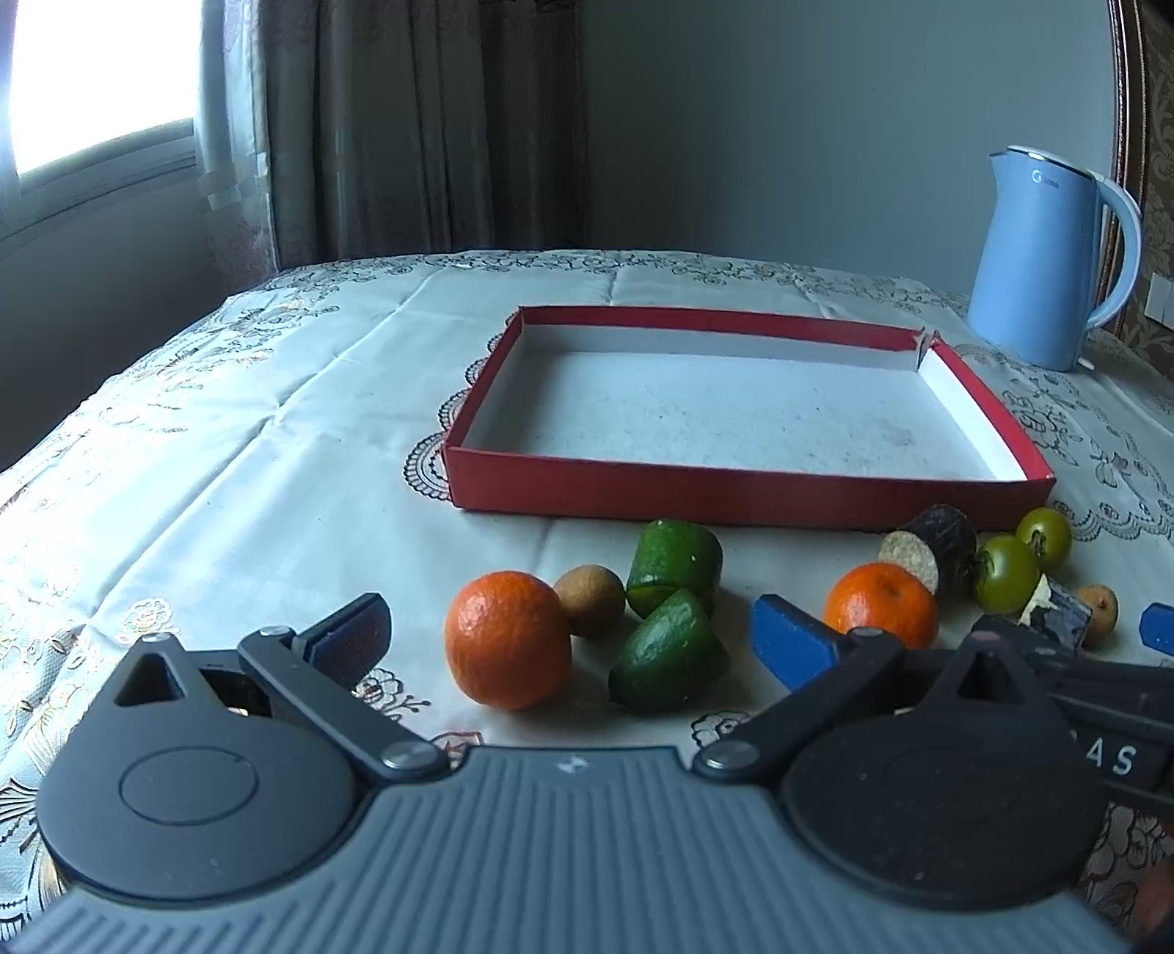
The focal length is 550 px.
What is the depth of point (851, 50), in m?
0.81
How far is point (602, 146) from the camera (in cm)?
119.2
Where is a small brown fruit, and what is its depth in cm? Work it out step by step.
Pixel: (588, 600)
Opposite edges: (580, 566), (607, 633)
Apparent size = √((607 - 580)² + (633 - 566)²) = 72 px
True size ≈ 2.5 cm
Distance from the camera = focal length × true size / apparent size = 550 × 2.5 / 72 = 19.1 cm
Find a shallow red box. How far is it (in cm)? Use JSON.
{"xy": [739, 492], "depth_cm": 22.0}
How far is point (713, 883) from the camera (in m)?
0.04
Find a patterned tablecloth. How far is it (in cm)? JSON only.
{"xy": [241, 469], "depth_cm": 27.8}
